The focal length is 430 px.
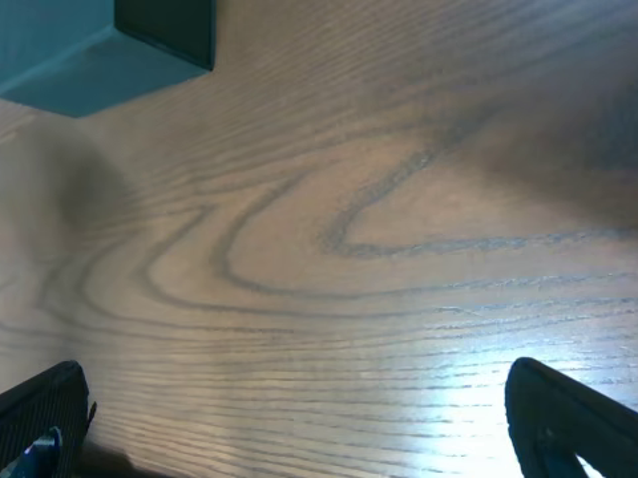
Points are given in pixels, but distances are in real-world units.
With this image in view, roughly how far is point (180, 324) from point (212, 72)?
194 mm

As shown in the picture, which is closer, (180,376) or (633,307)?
(633,307)

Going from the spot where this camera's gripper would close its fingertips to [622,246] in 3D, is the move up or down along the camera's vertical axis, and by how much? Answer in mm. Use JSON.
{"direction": "up", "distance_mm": 32}

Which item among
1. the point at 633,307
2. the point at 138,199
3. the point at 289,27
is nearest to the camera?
the point at 633,307

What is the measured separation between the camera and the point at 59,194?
1.476 ft

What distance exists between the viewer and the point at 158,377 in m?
0.34

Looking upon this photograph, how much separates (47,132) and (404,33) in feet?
1.41

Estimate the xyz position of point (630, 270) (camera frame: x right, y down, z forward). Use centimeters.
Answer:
(12.1, 1.2, 17.5)

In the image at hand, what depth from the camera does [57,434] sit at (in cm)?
8.1

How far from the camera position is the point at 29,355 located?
0.48m

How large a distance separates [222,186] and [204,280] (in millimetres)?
71

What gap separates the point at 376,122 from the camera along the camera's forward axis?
0.782 feet

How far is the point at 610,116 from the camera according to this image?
18.0 cm

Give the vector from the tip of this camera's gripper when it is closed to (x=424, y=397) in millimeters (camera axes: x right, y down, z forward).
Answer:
(59, 45, 125)

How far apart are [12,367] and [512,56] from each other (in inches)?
24.29

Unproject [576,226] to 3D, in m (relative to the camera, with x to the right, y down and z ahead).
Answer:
(0.106, -0.005, 0.185)

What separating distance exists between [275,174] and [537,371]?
21.4 cm

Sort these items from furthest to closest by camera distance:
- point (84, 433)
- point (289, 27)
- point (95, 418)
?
point (95, 418) > point (289, 27) > point (84, 433)

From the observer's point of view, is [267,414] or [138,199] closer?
[267,414]

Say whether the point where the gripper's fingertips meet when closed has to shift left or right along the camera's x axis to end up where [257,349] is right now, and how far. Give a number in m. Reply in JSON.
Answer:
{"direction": "left", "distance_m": 0.035}

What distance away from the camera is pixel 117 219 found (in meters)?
0.38

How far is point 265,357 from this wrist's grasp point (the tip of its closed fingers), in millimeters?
192

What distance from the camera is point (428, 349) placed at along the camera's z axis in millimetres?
219

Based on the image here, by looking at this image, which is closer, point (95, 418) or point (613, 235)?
point (613, 235)

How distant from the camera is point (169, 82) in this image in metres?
0.33

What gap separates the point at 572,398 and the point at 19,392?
97 millimetres

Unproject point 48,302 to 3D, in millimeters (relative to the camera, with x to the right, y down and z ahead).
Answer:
(-302, 71, 460)
